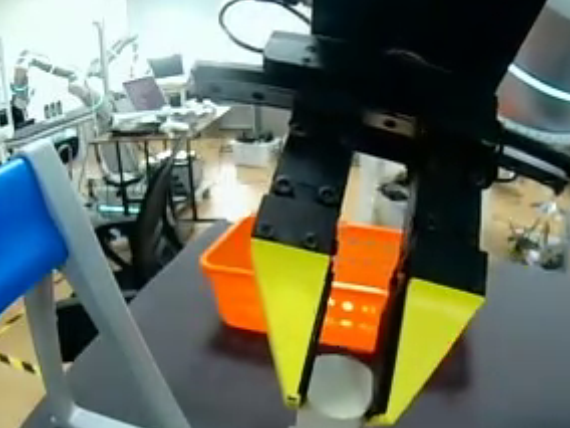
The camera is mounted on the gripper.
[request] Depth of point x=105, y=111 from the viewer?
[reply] 103.2 inches
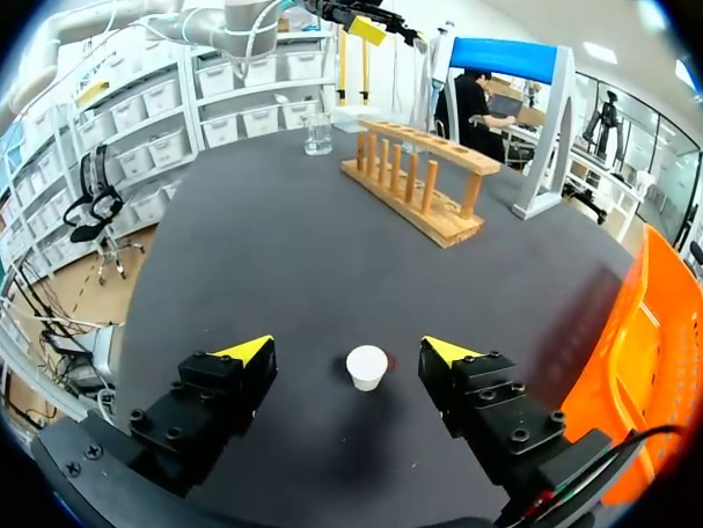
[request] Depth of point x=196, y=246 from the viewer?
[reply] 9.6 inches
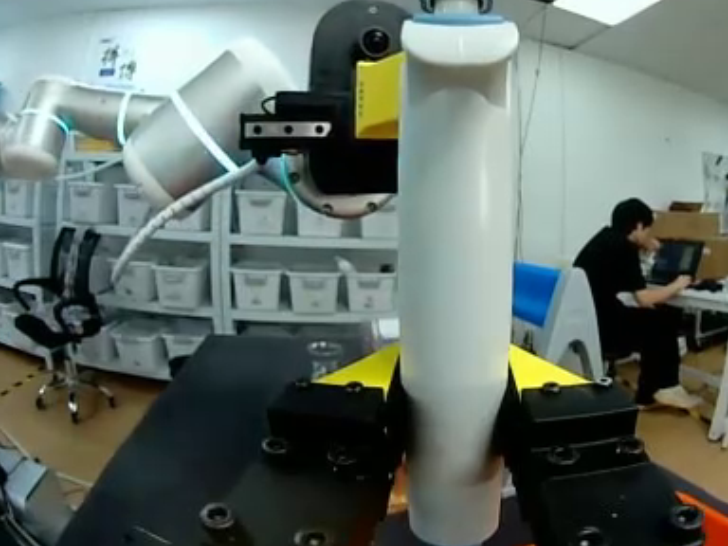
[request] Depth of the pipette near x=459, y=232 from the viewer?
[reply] 3.0 inches
